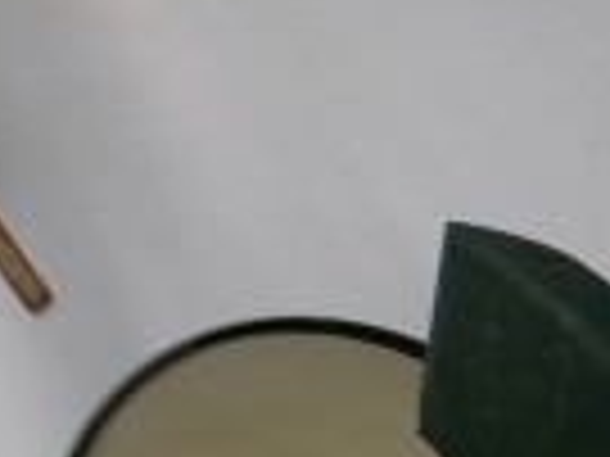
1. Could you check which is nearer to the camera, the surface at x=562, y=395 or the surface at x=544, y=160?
That would be the surface at x=562, y=395.
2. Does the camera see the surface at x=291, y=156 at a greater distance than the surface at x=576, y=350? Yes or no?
Yes.
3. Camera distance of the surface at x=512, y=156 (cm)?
Depth: 34.2 cm.
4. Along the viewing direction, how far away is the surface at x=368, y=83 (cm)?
Maybe 35.3 cm.
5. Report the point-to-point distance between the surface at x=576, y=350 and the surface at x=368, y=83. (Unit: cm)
27.5 cm
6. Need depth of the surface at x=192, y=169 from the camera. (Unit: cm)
Somewhere near 31.9 cm.
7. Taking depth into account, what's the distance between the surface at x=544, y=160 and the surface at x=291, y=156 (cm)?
It's about 8.0 cm.
